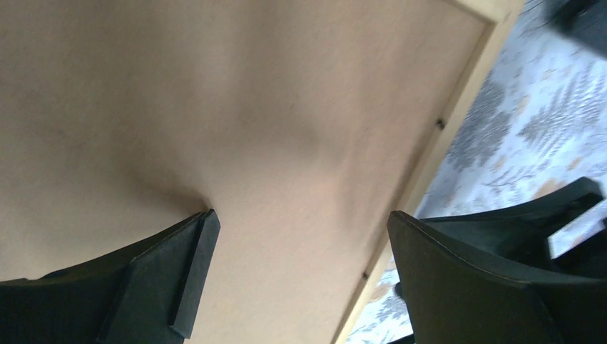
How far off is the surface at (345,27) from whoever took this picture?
0.130 m
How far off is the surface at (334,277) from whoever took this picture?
0.234 m
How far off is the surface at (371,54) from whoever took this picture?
0.143 m
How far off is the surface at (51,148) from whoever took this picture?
0.104 m
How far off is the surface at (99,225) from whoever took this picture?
0.125 m
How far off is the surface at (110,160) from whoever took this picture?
0.114 m
